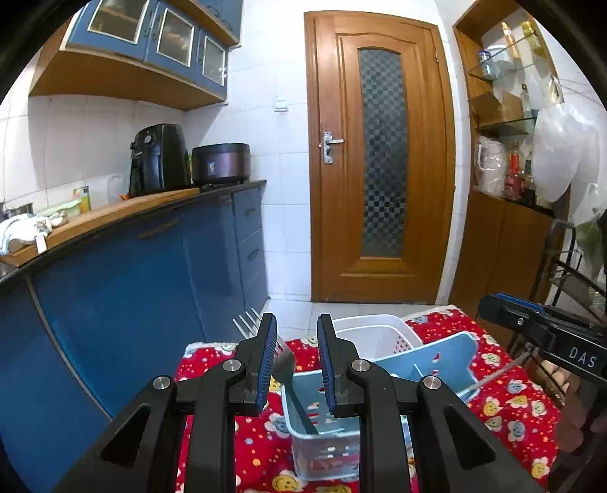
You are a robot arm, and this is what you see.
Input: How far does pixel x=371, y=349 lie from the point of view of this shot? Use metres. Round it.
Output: That's 0.34 metres.
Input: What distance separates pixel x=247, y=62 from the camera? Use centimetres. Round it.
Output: It's 102 centimetres away.
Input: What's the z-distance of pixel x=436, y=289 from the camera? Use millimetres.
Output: Approximately 1372 millimetres.
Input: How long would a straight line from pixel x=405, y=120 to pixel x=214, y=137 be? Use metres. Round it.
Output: Around 1.14 metres.
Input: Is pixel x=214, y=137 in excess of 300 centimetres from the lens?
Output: No
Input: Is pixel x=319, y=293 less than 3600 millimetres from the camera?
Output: Yes
